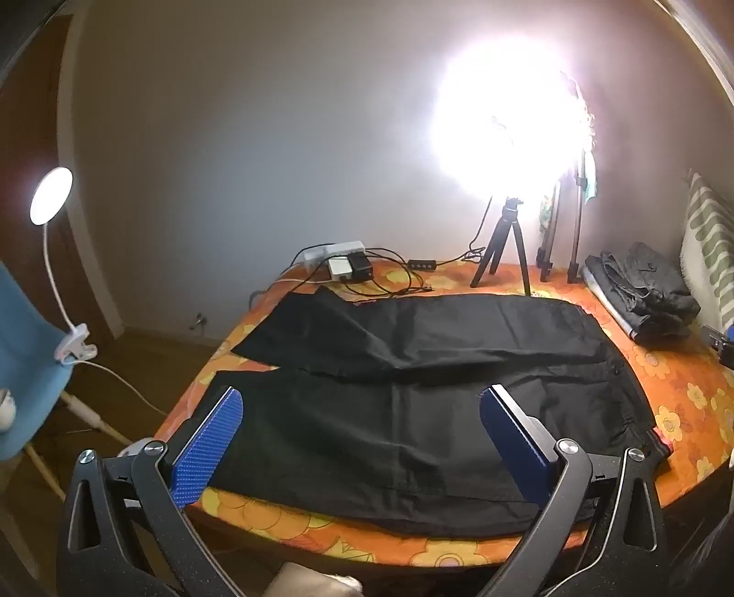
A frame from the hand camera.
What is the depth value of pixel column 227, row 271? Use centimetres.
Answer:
81.2 cm
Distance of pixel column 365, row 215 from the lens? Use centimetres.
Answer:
64.5 cm
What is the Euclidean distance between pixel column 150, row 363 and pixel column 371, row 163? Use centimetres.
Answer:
113.6 cm
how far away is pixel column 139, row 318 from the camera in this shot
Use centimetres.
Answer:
108.5 cm
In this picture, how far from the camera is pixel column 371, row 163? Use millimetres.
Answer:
574 mm
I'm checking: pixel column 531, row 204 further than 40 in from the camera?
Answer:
No
